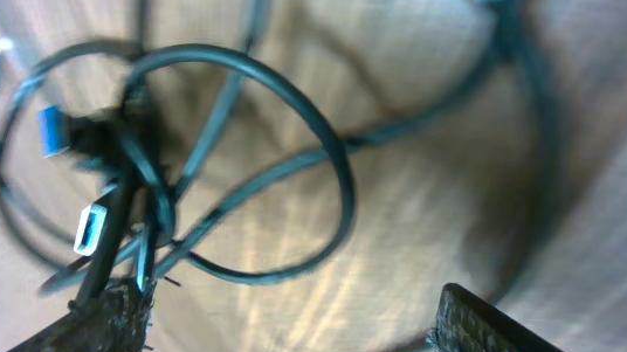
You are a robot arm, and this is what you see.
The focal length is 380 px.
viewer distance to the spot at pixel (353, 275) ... 145 millimeters.
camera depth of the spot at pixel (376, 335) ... 158 millimeters.
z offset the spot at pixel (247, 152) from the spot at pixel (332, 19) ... 46 millimeters.
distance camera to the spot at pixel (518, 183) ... 92 millimeters.
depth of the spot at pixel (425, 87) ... 91 millimeters.
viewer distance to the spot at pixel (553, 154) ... 84 millimeters.
